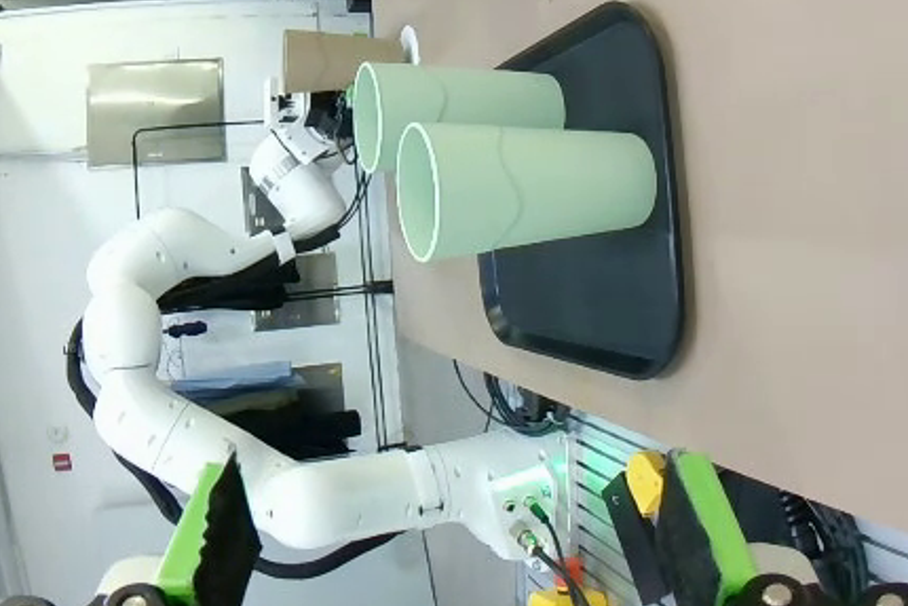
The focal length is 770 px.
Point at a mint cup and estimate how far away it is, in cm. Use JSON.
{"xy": [480, 186], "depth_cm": 44.5}
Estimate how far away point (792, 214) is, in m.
0.379
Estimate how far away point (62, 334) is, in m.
3.911
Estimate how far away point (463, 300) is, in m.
0.876
